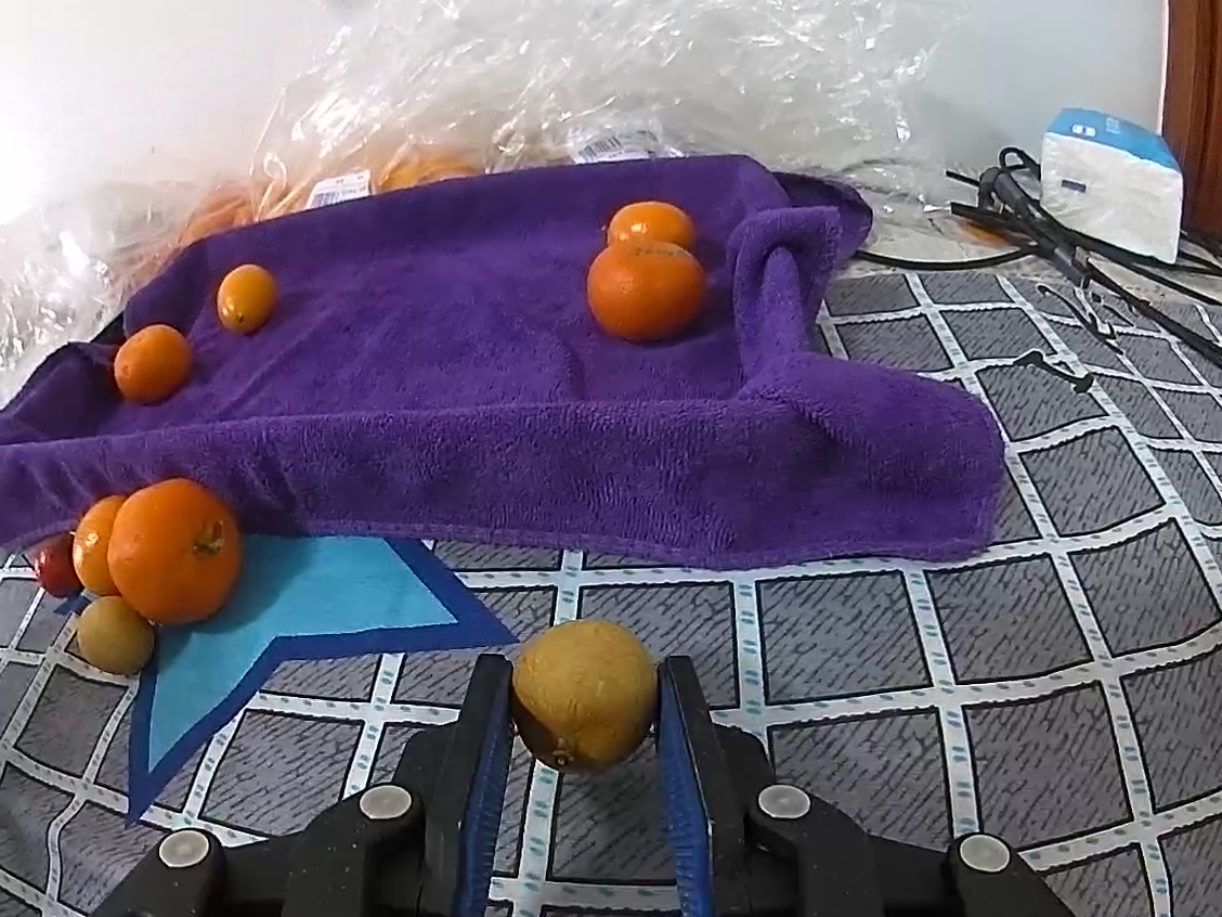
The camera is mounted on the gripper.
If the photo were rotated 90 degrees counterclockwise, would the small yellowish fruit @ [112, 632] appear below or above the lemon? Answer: below
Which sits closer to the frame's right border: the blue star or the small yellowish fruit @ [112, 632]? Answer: the blue star
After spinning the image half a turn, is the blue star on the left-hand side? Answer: no
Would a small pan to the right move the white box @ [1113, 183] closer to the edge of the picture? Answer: no
